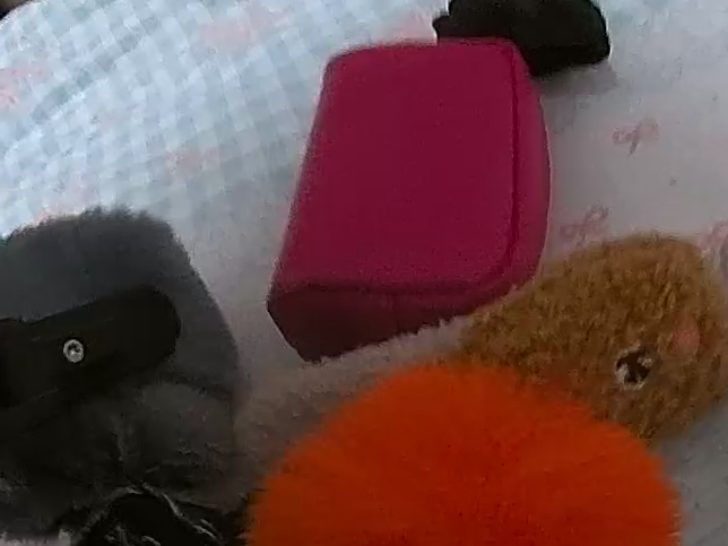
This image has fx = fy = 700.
Prompt: If a cord tied at the lens exactly reached the black scrunchie, would it be too short for the brown plush toy?
Response: no

Prompt: Which of the black scrunchie or the brown plush toy would a ball rolled straight from the camera at constant speed hit first, if aimed at each in turn?
Response: the brown plush toy

Prompt: To wedge a folded napkin into the gap between the brown plush toy and the magenta pouch, which side of the brown plush toy should it go against, from the camera's view: left or right?
Response: left

Prompt: Interpolating halfway from the magenta pouch toward the brown plush toy, is the new point to the left or right of where you started?
Response: right

